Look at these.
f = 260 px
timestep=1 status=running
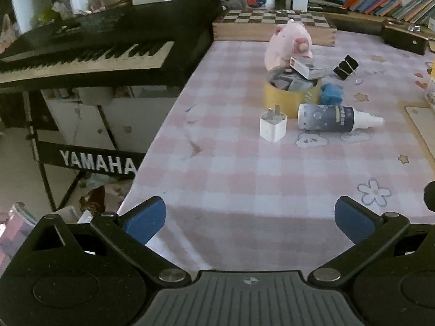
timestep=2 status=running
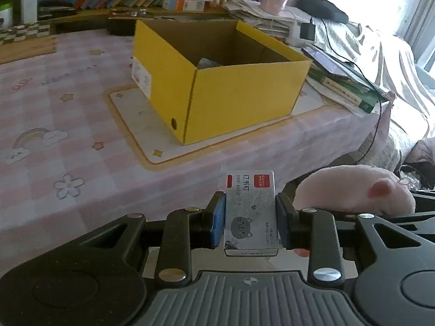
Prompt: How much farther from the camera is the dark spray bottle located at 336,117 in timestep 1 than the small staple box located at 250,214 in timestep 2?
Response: 19.4cm

